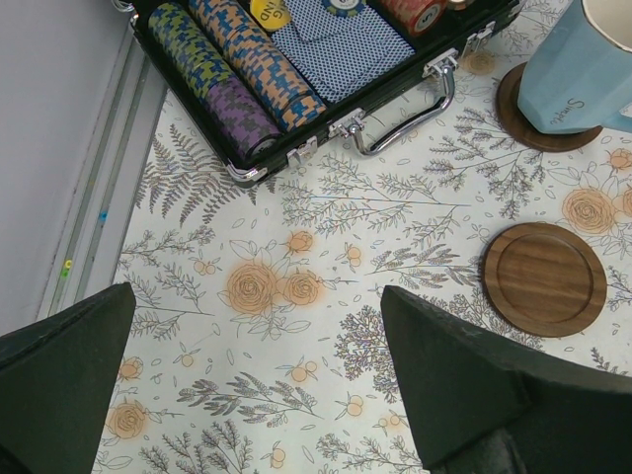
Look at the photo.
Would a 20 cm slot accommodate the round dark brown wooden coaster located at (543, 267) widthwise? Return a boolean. true
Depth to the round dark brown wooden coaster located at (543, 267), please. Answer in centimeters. 32.6 cm
